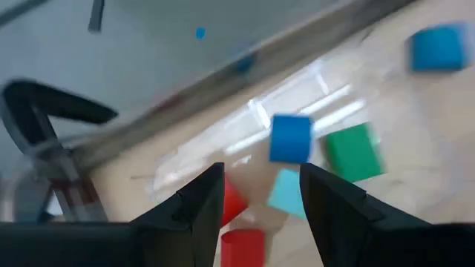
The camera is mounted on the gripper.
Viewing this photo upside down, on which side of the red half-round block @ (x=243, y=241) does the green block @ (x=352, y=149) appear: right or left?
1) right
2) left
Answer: 2
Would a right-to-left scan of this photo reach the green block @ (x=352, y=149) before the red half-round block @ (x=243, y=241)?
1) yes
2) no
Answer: 1
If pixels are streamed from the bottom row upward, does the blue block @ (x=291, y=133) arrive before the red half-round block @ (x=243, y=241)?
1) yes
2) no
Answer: 2
